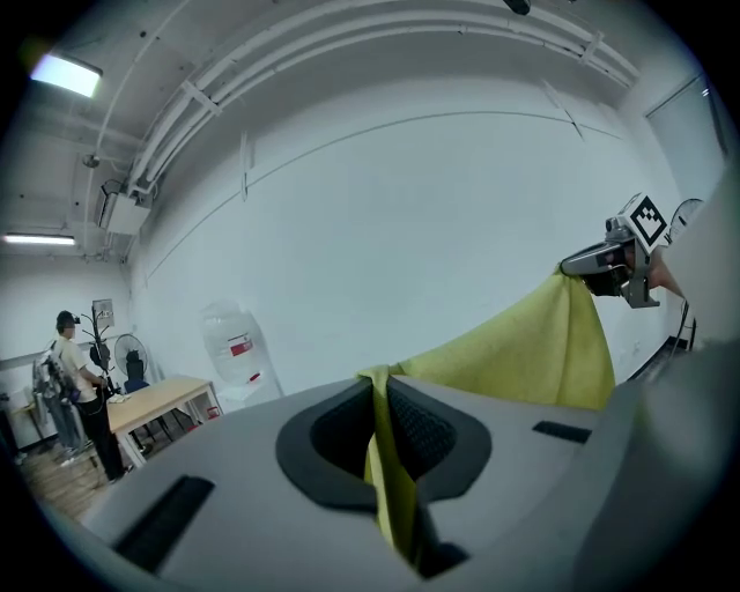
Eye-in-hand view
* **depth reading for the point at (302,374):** 93.9 cm
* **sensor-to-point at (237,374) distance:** 80.6 cm
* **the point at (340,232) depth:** 84.2 cm
